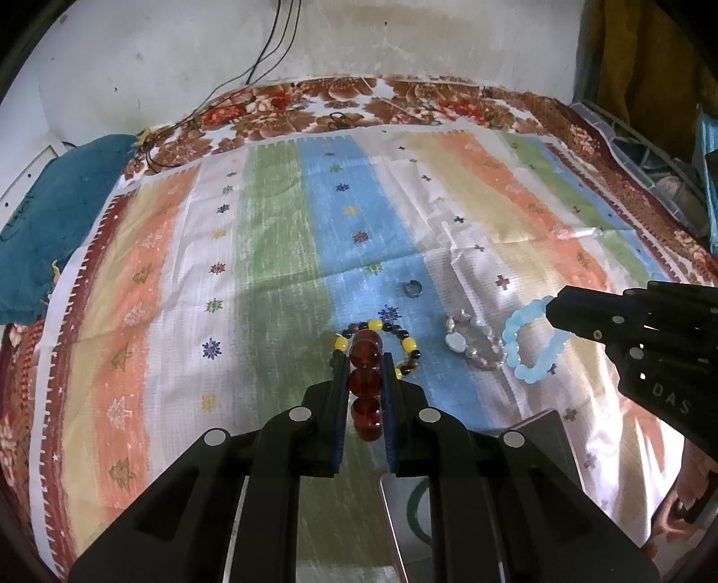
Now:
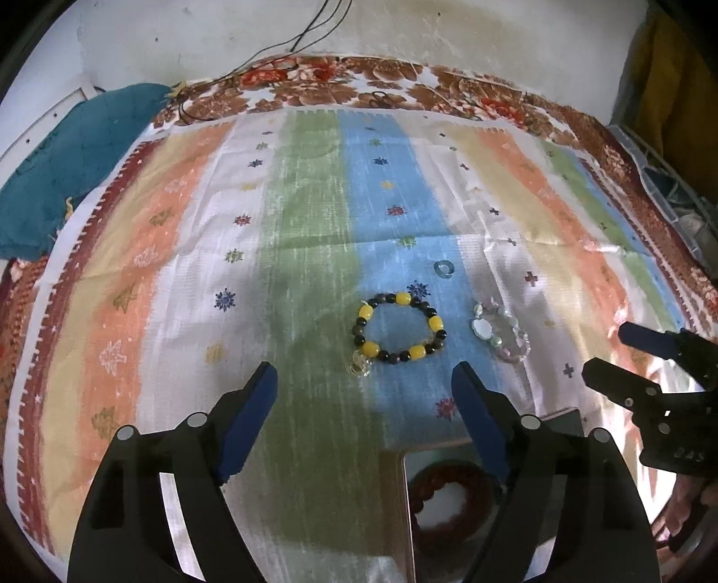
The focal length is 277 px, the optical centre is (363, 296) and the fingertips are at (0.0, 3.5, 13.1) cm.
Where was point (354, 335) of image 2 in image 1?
[333, 367]
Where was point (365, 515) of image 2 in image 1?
[365, 532]
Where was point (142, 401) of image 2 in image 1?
[152, 450]
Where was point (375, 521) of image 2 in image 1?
[376, 536]
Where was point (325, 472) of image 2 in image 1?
[322, 498]
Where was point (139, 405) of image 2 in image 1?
[150, 454]
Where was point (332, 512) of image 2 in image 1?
[334, 533]
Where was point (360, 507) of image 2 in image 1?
[359, 526]
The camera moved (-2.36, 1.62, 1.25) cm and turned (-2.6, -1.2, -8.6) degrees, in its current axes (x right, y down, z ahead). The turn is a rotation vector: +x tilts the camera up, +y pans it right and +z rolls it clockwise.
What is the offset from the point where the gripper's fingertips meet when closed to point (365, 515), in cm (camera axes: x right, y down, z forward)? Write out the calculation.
Match in image 1: (365, 532)
Lens distortion: too large to triangulate
Estimated depth ≈ 15.2 cm
Right of the camera ≈ 0.1 cm
Down from the camera ≈ 15.8 cm
From the fingertips = (right, down, depth) - fingertips = (0.1, 15.8, 15.2) - (0.0, 3.5, 13.1) = (0.1, 12.3, 2.1) cm
If I closed now, would that point be between the fingertips? no
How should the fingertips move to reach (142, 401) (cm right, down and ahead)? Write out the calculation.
Match in image 1: (152, 450)
Lens distortion: too large to triangulate
Estimated depth ≈ 17.2 cm
Right of the camera ≈ -19.5 cm
Down from the camera ≈ 9.3 cm
From the fingertips = (right, down, depth) - fingertips = (-19.5, 9.3, 17.2) - (0.0, 3.5, 13.1) = (-19.5, 5.8, 4.1) cm
If I closed now, would that point be between the fingertips? no
